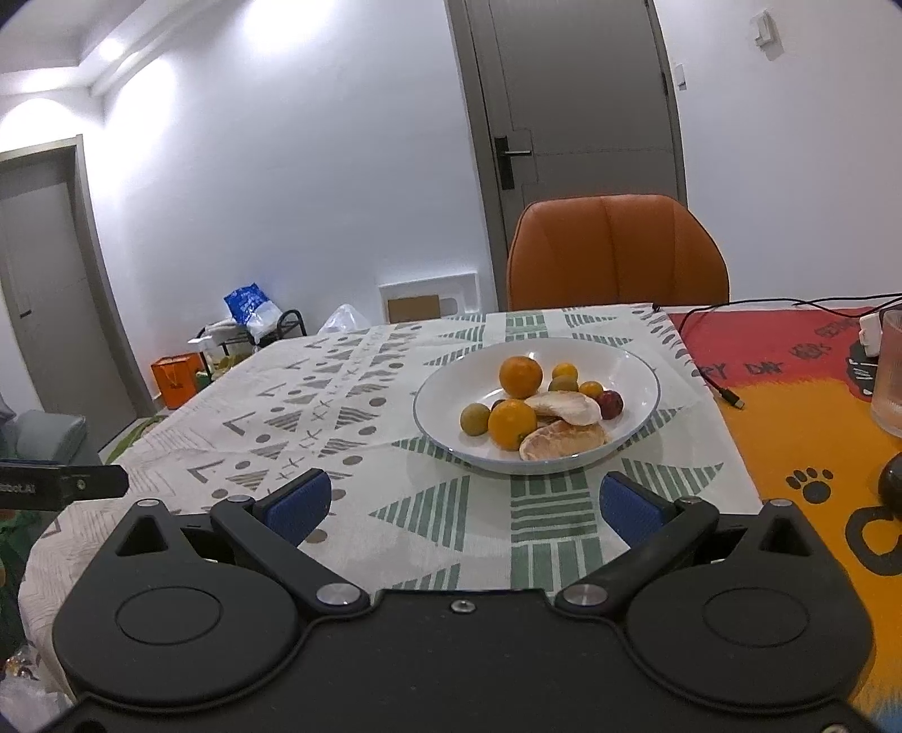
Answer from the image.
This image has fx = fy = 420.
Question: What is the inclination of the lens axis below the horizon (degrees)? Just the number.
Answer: 24

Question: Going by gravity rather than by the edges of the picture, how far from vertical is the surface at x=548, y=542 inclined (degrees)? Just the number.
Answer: 90

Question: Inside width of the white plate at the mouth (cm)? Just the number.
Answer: 19.3

